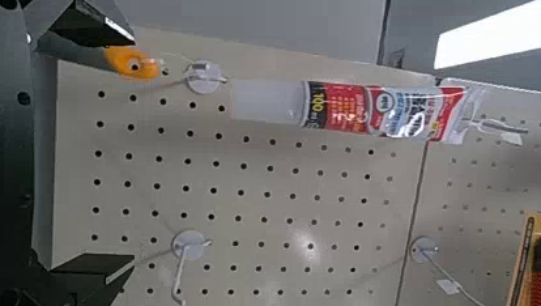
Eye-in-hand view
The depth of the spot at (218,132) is 29.6 cm.
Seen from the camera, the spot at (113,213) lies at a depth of 28.9 cm.
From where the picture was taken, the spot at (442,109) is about 21.5 cm away.
